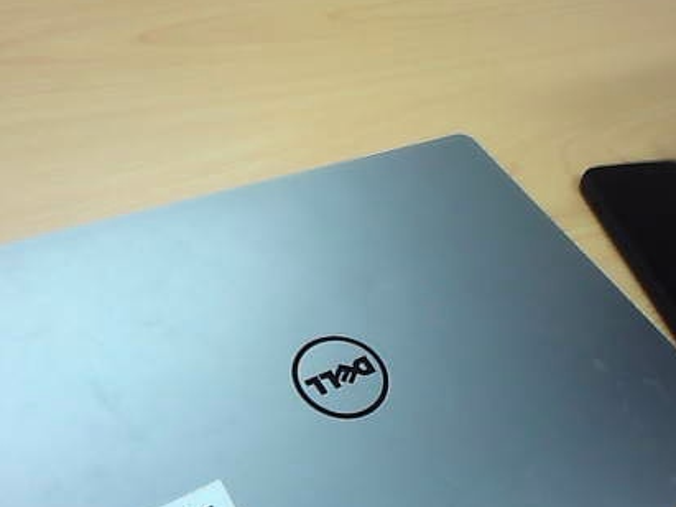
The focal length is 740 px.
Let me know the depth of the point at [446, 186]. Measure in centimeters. Maybe 40.1 cm.
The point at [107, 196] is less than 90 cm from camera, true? Yes
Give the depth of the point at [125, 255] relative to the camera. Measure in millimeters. The camera is 322 mm from the point at [125, 255].
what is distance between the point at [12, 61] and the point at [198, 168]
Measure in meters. It comes to 0.123 m.
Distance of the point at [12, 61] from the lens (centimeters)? It's 43.0 cm away.
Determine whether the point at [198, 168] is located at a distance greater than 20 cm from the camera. Yes
